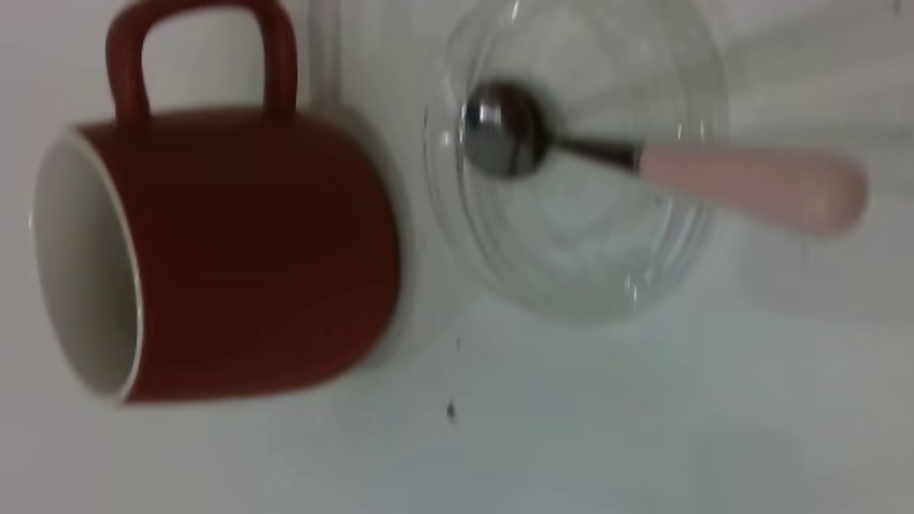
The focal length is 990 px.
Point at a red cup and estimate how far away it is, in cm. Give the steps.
Pixel: (246, 252)
Opposite edges: (30, 216), (383, 177)
Size in the image = sqrt((383 - 30)^2 + (216 - 177)^2) = 355 px
Physical size: about 10.8 cm
Depth = focal length * physical size / size in the image = 990 * 10.8 / 355 = 30.1 cm
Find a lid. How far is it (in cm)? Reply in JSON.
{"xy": [570, 269], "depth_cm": 26.8}
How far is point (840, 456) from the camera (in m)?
0.22
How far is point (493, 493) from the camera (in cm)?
31.0
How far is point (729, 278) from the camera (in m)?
0.23
